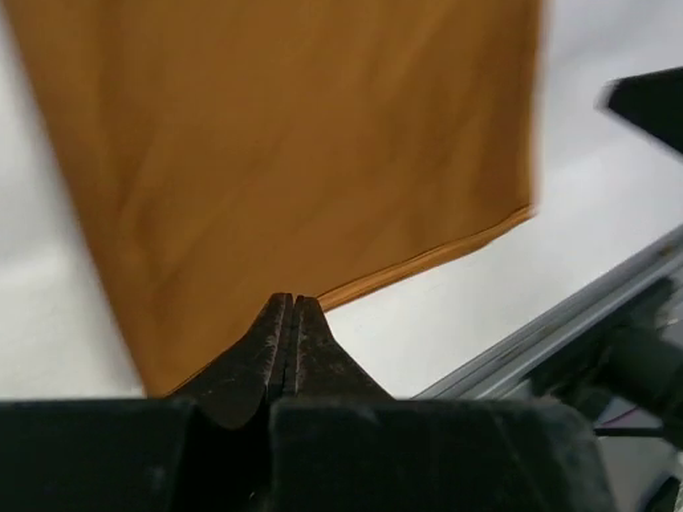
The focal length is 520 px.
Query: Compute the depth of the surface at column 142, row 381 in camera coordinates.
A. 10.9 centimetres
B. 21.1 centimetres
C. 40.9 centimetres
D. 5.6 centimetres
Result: B
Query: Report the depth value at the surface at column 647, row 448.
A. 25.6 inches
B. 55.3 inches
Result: A
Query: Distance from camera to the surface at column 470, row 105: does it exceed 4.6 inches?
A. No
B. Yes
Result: B
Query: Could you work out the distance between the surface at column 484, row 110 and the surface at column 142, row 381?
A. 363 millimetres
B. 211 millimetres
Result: B
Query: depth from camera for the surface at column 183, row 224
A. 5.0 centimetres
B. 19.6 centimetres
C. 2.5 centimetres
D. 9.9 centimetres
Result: B
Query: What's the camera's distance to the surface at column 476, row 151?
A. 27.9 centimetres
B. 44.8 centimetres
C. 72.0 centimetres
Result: A
